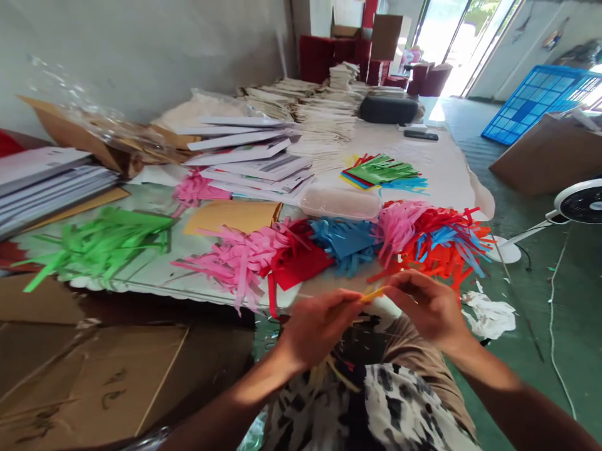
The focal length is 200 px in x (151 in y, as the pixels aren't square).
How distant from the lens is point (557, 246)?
1.210 metres

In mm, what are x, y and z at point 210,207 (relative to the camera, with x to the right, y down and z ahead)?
(-209, -58, 538)

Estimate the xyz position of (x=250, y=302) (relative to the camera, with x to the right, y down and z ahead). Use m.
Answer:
(-0.082, 0.178, 0.368)

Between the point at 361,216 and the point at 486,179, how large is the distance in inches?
96.96

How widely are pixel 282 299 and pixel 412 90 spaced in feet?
7.378

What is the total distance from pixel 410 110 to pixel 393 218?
0.976 meters

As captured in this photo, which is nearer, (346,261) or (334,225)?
(346,261)

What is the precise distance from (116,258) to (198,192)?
25.4 cm

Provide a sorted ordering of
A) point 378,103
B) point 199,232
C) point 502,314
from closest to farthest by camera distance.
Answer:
point 502,314, point 199,232, point 378,103

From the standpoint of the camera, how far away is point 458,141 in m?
2.428

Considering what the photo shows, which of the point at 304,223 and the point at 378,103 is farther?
the point at 378,103

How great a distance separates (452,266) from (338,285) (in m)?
0.239

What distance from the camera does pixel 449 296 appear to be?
196 millimetres

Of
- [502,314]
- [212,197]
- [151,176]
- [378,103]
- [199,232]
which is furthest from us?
[378,103]

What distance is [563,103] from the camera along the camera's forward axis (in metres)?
1.695

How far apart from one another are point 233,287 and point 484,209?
675 millimetres

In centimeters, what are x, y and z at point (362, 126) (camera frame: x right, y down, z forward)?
(30.7, -64.7, 93.3)

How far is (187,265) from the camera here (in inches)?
17.58

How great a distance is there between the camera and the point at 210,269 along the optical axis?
0.425 metres

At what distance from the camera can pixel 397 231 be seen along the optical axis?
1.300ft

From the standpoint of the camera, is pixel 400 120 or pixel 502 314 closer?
pixel 502 314

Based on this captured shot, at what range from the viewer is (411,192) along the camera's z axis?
1.818 feet

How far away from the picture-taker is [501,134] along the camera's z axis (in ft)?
7.660
